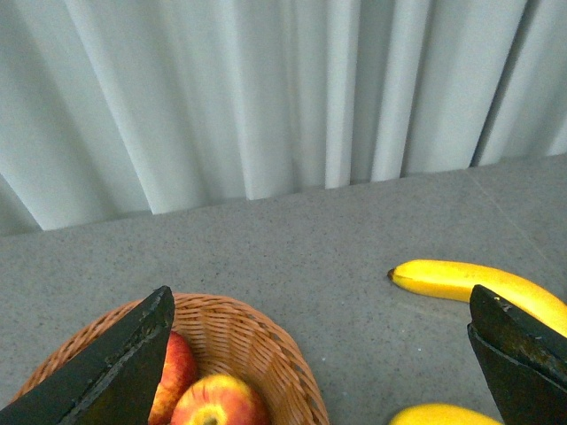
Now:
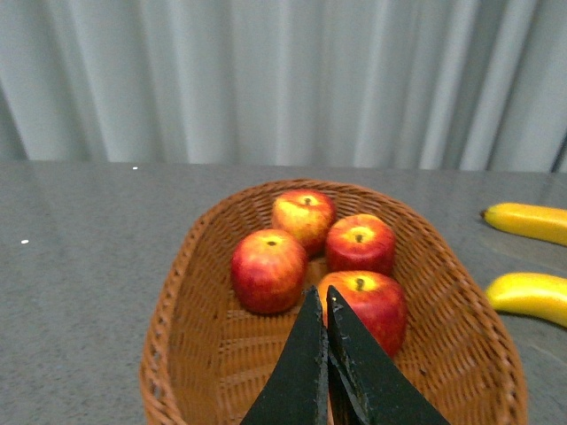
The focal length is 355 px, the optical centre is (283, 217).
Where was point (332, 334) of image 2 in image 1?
on the gripper
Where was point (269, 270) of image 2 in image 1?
out of view
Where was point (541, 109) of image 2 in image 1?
[454, 104]
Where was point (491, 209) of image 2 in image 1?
[396, 271]
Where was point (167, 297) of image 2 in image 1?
out of view
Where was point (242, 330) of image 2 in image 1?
out of view
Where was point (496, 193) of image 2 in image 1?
[410, 218]
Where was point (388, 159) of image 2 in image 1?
[289, 180]
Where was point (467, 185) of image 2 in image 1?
[378, 209]
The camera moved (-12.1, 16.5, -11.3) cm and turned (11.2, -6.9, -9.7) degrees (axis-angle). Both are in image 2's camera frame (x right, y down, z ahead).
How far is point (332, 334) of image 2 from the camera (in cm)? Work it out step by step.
Match in image 1: it moves with the camera, so can't triangulate
Depth: about 8.0 cm
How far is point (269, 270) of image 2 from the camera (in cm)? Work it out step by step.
Match in image 1: out of view, so can't triangulate
Depth: about 28.9 cm
